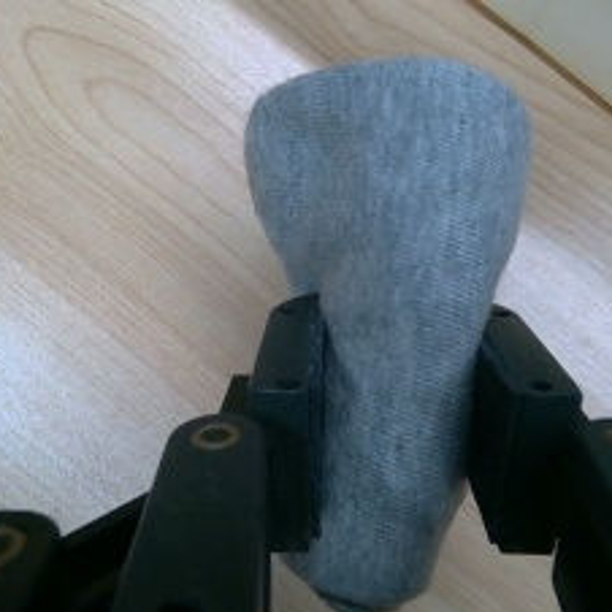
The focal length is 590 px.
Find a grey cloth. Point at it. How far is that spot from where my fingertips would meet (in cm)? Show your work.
Where the fingertips would meet: pixel (386, 359), depth ≈ 11.2 cm
Grey cloth: pixel (385, 142), depth ≈ 7.8 cm
Forward = object depth − fingertip depth = 7.8 − 11.2 = -3.4 cm
Right of the fingertips ≈ -0.3 cm
Down from the fingertips ≈ -3.1 cm
Straight-line distance = √(forward² + right² + down²) = √((-3.4)² + (-0.3)² + (-3.1)²) = 4.6 cm
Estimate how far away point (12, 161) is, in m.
0.147
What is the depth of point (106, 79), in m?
0.151
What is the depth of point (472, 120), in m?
0.077
